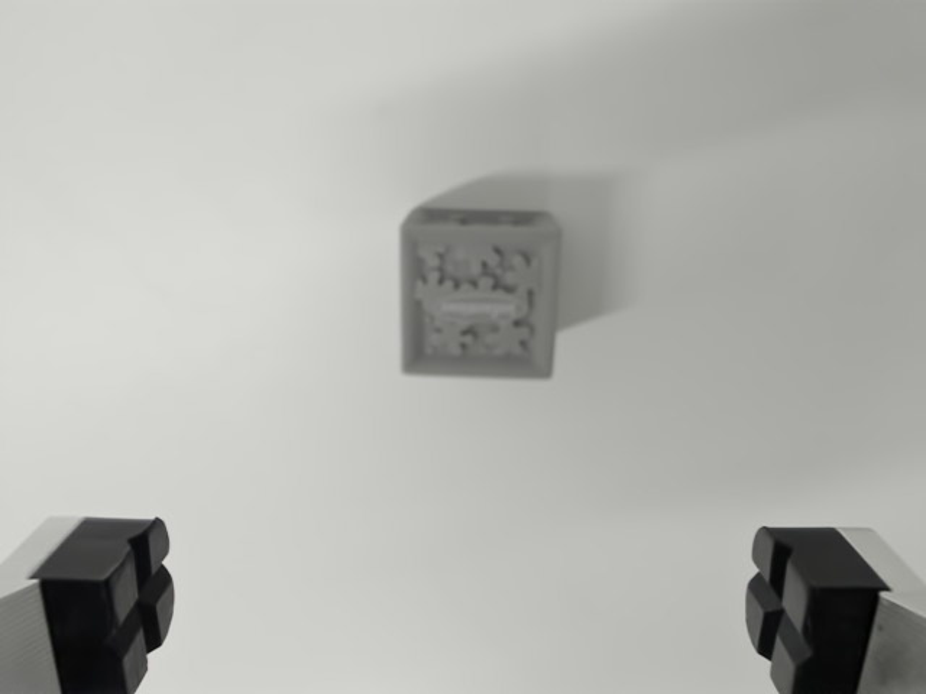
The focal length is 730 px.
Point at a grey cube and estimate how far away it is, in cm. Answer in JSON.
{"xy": [481, 268], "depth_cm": 25.1}
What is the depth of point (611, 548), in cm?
33.9
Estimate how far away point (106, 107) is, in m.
0.284
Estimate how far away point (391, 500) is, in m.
0.332
